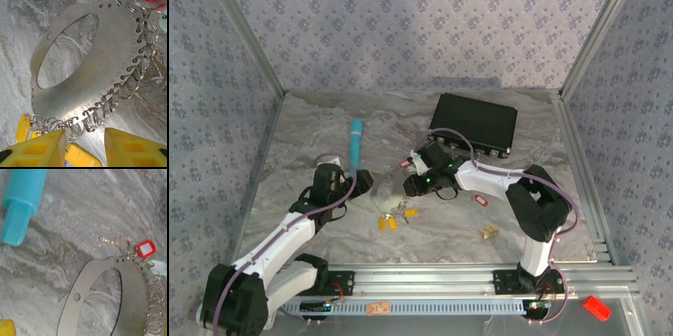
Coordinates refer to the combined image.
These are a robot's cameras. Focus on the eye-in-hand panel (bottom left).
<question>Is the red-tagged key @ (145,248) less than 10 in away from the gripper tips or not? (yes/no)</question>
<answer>yes</answer>
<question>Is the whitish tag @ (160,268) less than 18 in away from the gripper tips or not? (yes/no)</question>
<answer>yes</answer>
